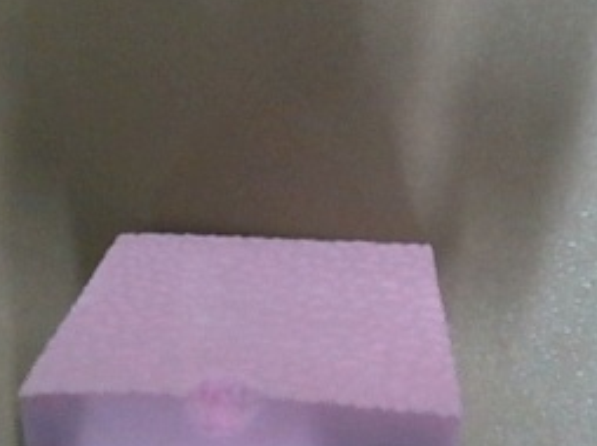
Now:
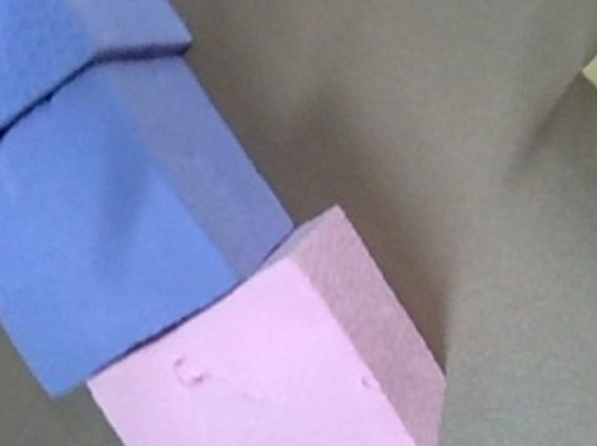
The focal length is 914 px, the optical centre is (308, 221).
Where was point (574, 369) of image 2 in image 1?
out of view
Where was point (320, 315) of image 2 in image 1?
out of view
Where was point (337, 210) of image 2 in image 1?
out of view
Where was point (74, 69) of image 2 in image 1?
out of view
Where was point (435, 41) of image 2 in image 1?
out of view
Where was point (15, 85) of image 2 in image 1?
out of view
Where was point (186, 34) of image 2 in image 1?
out of view
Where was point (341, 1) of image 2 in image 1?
out of view
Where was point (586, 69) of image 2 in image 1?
out of view
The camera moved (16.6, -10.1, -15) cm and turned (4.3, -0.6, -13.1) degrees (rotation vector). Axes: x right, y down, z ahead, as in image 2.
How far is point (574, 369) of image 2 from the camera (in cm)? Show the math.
Same point in image 1: out of view, so can't triangulate
Estimated depth ≈ 25.5 cm
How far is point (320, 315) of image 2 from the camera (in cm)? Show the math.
Same point in image 1: out of view, so can't triangulate
Estimated depth ≈ 20.4 cm
